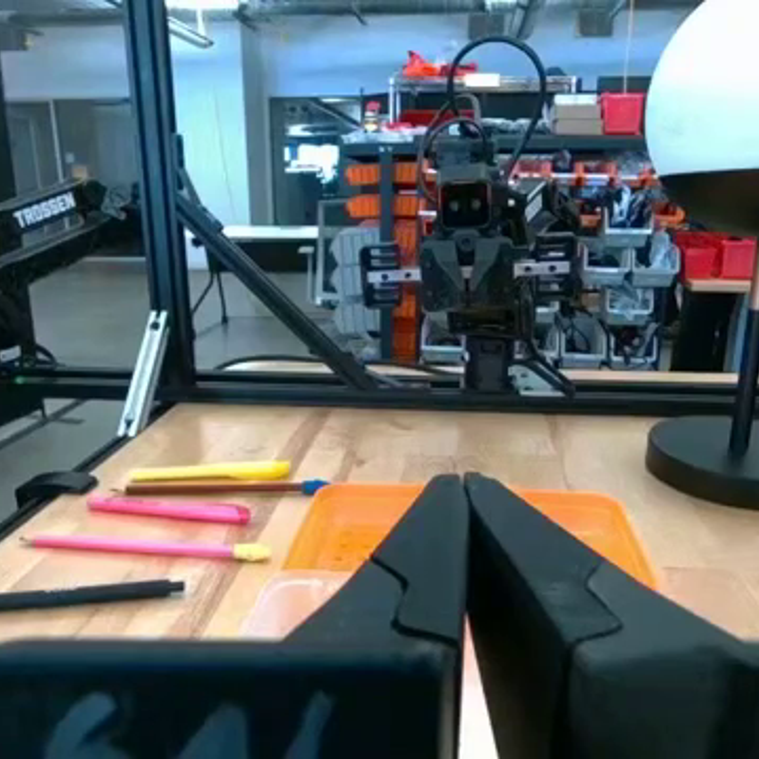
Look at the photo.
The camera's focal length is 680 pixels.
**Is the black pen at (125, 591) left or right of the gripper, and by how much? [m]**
0.177 metres to the left.

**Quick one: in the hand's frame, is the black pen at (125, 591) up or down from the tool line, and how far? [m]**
0.214 metres down.

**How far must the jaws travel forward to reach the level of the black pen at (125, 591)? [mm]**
253 millimetres.

